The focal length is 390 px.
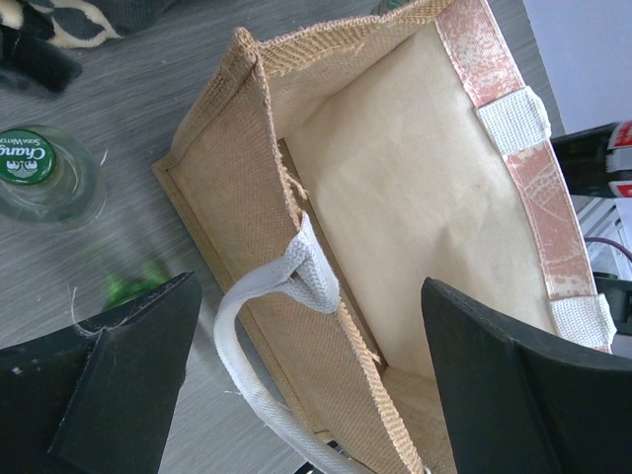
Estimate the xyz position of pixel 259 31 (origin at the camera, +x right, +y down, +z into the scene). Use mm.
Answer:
(-61, -222, 410)

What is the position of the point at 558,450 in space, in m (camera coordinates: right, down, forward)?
(0.044, 0.038, 0.069)

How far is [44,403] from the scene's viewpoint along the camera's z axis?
64 millimetres

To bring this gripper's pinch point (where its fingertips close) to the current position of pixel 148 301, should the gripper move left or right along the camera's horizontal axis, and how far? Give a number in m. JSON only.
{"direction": "left", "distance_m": 0.046}

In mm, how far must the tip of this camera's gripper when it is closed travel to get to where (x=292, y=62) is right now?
94

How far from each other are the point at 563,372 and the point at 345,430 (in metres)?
0.30

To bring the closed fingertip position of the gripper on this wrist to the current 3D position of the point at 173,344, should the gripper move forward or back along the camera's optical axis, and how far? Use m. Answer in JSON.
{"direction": "back", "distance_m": 0.029}

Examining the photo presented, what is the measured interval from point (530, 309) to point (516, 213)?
77 mm

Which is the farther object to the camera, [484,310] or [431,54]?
[431,54]

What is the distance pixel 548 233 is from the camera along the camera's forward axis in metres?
0.27

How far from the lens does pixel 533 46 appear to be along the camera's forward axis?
631 mm

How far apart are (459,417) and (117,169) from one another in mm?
342

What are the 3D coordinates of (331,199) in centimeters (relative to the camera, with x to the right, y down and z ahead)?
(1.5, -3.9, 38.5)

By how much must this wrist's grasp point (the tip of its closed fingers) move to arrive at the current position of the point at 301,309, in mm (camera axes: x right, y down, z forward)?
(-8, 34, 128)

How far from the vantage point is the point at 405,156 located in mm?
298

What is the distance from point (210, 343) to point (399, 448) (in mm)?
248

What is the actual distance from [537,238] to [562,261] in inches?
0.90

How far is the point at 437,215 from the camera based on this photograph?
0.32 m

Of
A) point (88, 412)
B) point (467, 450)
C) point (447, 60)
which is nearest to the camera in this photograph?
point (88, 412)

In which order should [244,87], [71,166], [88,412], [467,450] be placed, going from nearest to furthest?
[88,412] → [467,450] → [244,87] → [71,166]

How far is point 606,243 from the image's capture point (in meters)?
0.71

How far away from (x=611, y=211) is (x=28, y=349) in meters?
0.89

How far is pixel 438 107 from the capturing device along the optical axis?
9.92 inches

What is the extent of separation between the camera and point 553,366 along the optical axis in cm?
6.8

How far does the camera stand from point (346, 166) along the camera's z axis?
34.6cm

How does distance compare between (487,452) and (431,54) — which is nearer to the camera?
(487,452)

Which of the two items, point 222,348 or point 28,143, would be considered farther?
point 222,348
